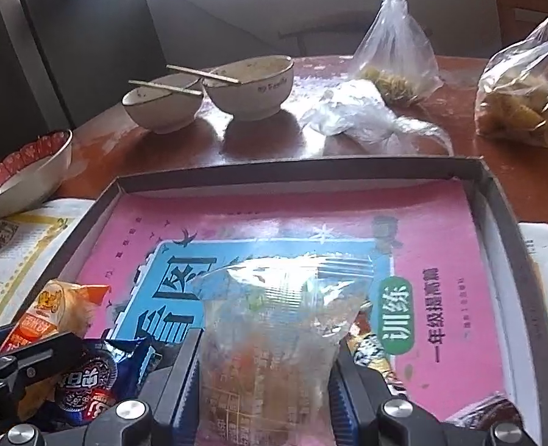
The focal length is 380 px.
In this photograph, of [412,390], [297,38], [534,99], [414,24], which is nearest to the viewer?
[412,390]

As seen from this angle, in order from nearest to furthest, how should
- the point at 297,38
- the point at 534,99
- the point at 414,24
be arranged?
the point at 534,99, the point at 414,24, the point at 297,38

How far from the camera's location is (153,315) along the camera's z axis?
224mm

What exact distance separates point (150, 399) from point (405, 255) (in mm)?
181

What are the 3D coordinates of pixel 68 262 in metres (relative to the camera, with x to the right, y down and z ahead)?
(-0.157, 0.029, 0.255)

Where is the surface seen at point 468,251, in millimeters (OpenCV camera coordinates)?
(120, 16, 208)

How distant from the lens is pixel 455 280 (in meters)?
0.197

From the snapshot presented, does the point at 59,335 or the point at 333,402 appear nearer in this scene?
the point at 333,402

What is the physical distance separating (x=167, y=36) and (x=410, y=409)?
4.681 ft

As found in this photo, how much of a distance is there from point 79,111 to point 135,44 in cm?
36.8

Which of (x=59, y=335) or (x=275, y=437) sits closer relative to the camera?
(x=275, y=437)

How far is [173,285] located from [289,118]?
0.274 m

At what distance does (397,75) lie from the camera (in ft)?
1.325

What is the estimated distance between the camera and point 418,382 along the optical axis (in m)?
0.159

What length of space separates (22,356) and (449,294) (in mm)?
224

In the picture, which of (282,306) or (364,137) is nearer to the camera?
(282,306)

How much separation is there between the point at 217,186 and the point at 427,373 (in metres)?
0.211

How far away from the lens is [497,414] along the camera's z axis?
114 mm

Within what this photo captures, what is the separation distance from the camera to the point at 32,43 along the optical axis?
0.698 metres

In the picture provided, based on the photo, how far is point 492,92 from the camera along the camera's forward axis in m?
0.312

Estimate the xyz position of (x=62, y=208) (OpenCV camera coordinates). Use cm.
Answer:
(-23.9, -1.8, 37.6)

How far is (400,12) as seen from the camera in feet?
1.208

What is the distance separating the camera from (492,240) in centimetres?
20.5
